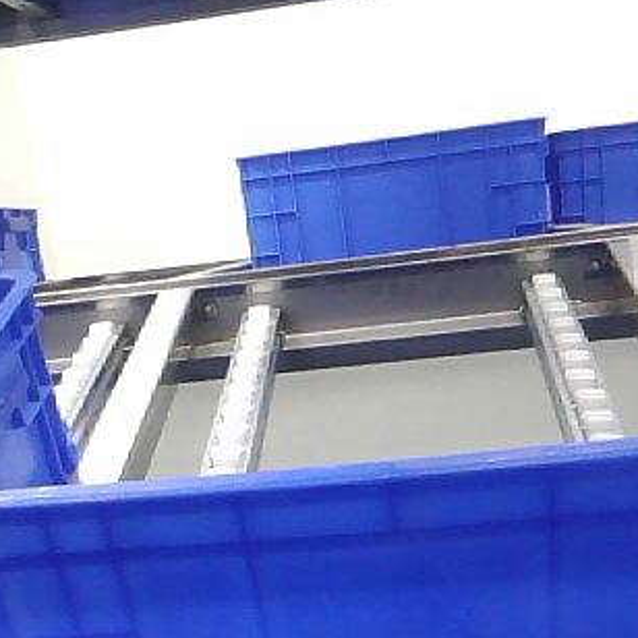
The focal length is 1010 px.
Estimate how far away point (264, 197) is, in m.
1.365
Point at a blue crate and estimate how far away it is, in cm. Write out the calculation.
Location: (454, 187)
Edge pixels: (247, 214), (543, 175)
Apparent span = sqrt((543 - 247)^2 + (214 - 175)^2) = 299 px
Actual span ≈ 39.0 cm
Depth = focal length * actual span / apparent span = 1010 * 39.0 / 299 = 131.7 cm
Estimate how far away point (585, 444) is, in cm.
43.5
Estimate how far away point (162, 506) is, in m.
0.456
